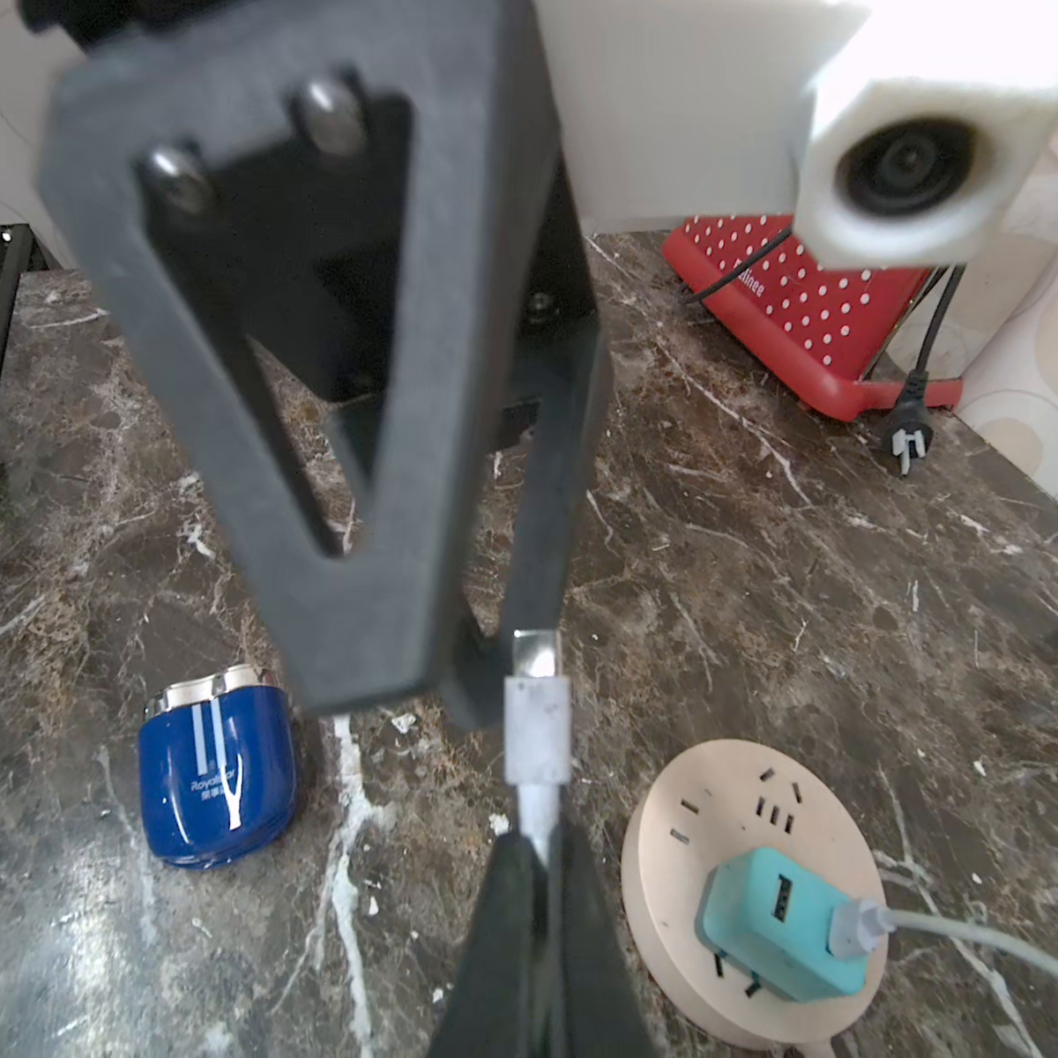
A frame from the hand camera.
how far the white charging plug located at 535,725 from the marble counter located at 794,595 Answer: Around 0.318 meters, point to point.
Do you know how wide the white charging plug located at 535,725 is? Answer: Around 0.010 meters across.
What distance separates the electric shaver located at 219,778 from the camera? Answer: Close to 0.228 meters.
